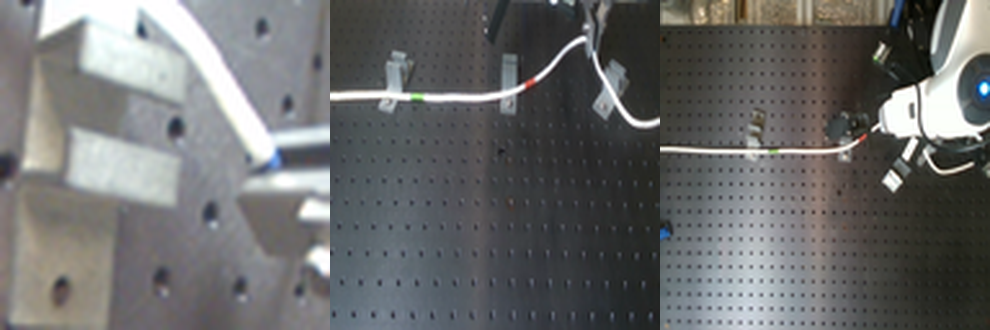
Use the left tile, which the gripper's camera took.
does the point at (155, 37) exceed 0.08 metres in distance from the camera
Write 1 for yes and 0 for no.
1
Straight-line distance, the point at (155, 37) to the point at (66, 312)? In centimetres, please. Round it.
6
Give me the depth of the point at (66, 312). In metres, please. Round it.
0.13
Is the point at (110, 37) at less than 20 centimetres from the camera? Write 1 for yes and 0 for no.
1
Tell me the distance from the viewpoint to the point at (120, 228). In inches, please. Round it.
6
